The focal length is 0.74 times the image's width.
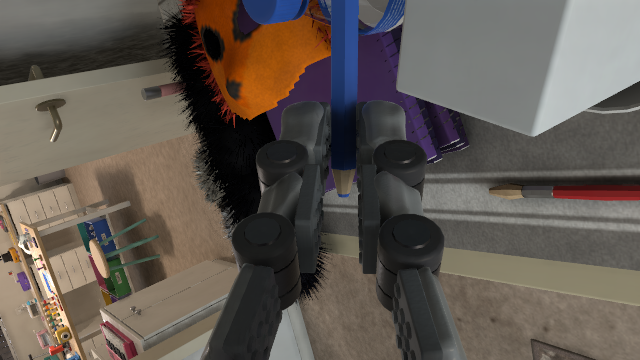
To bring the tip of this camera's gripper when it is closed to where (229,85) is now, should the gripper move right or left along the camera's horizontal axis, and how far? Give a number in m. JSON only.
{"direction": "left", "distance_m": 0.082}

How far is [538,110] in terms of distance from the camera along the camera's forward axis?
15.3 cm

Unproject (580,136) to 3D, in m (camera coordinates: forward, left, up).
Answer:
(0.344, -0.187, 0.031)

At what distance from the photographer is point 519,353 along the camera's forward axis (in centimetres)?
150.6

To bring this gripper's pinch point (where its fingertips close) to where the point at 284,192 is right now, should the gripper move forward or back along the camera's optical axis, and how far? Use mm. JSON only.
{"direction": "back", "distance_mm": 24}

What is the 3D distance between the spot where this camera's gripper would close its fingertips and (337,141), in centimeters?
0.9

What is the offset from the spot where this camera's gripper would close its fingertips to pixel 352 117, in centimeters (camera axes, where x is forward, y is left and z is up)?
(0.6, -0.3, 1.1)

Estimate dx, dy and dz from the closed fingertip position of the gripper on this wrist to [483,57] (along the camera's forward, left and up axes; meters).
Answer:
(0.031, -0.049, 0.034)

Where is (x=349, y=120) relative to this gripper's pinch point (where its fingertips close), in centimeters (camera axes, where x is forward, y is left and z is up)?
(0.6, -0.2, 1.0)

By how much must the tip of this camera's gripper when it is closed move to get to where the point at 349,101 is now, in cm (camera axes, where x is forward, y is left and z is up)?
(0.4, -0.2, 1.5)

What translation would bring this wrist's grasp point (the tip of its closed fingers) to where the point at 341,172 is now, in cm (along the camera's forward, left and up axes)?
(1.0, 0.0, -0.5)

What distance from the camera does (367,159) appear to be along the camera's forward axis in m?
0.120

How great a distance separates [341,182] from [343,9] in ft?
0.158

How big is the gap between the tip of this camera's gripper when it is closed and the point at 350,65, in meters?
0.025

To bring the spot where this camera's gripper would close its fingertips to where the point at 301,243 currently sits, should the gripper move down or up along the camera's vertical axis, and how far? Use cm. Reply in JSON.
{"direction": "down", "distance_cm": 2.0}

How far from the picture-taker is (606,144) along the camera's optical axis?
1.092 feet

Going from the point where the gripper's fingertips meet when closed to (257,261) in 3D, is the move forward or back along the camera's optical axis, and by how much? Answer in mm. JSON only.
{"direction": "back", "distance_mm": 38}

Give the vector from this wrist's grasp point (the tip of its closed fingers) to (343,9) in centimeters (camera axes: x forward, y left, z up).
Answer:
(-0.3, 0.0, 3.8)
